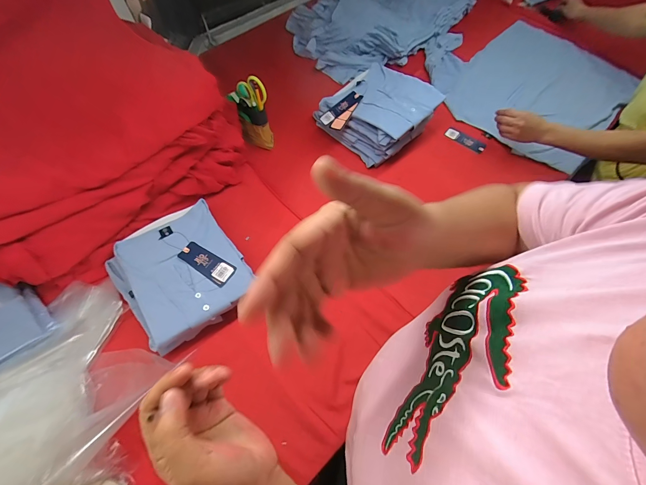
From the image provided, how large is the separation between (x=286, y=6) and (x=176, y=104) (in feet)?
3.721

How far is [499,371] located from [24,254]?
0.789m

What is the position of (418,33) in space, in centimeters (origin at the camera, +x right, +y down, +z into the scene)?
(32.7, -71.1, 104.3)

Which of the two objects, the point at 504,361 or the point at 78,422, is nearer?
the point at 504,361

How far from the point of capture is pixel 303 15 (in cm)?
109.4

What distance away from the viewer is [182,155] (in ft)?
2.287

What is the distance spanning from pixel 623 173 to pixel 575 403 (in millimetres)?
1101

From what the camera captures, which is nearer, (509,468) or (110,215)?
(509,468)

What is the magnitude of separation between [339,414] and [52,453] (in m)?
0.467

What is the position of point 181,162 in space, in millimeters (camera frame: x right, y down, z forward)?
(-327, -185, 707)

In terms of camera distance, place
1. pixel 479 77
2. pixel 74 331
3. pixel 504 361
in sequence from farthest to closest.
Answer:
1. pixel 479 77
2. pixel 74 331
3. pixel 504 361

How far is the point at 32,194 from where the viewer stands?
0.563 metres

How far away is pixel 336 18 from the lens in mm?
1013

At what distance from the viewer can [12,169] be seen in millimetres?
536

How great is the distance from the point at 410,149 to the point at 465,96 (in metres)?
0.328

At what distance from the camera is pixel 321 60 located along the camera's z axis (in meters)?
1.032

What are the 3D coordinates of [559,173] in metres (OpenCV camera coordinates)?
(0.651, -0.191, 0.843)

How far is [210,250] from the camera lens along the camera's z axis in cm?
65.5

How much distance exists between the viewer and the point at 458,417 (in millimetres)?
224

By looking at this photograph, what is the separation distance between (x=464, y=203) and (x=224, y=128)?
1.980ft

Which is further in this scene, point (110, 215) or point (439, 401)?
point (110, 215)

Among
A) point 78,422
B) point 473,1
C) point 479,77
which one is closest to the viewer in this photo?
point 78,422

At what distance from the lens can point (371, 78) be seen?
865 mm
